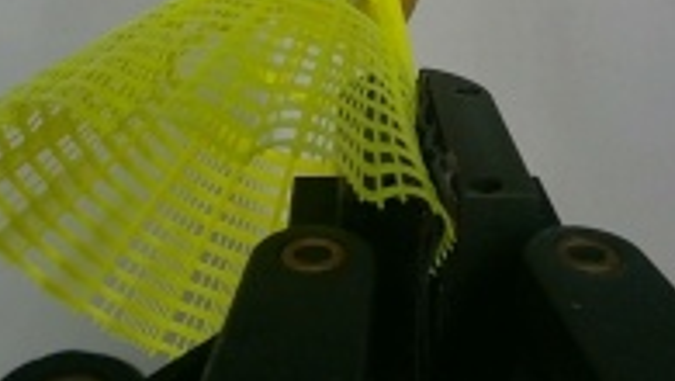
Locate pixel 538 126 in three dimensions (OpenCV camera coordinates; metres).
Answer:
(0.063, -0.020, 0.235)

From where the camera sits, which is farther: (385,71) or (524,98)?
(524,98)

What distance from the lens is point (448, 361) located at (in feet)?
0.275

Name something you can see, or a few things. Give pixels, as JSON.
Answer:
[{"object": "yellow shuttlecock", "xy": [212, 154]}]

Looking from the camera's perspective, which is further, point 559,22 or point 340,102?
point 559,22

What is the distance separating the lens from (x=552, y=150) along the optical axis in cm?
23.5

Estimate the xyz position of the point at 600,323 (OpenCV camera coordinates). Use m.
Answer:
(0.022, 0.011, 0.066)

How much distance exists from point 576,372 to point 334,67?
0.178 ft

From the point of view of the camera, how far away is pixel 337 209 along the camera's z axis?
9.0cm

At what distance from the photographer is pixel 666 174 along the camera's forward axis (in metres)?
0.233

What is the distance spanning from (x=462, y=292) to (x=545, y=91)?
168 millimetres

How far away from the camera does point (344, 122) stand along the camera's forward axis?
98 mm

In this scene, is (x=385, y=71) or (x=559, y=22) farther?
(x=559, y=22)

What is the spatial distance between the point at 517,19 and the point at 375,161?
16.4 cm

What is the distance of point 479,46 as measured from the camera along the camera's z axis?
0.237 meters

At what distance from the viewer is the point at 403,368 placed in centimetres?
8.4

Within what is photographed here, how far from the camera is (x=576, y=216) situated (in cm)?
23.3

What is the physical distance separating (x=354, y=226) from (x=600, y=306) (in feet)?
0.097
